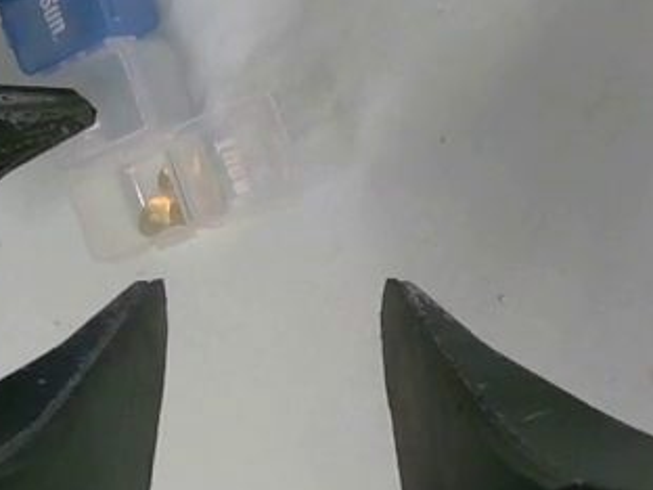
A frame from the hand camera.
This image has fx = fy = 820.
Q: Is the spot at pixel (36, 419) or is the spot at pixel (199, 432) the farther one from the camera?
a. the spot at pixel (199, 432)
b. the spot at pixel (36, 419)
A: a. the spot at pixel (199, 432)
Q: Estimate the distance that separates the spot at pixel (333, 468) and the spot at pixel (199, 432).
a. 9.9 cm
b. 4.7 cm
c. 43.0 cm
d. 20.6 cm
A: b. 4.7 cm
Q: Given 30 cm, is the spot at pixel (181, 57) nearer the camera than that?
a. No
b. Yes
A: b. Yes
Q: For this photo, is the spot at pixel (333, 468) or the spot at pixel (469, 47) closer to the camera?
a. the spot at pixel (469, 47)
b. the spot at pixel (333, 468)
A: a. the spot at pixel (469, 47)
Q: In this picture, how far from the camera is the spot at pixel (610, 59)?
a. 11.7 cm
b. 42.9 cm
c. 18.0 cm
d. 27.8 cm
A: c. 18.0 cm
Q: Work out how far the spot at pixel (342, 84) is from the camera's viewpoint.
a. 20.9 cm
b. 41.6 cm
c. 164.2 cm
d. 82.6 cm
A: a. 20.9 cm
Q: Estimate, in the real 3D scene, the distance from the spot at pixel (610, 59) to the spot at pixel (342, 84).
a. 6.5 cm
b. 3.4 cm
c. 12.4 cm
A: a. 6.5 cm
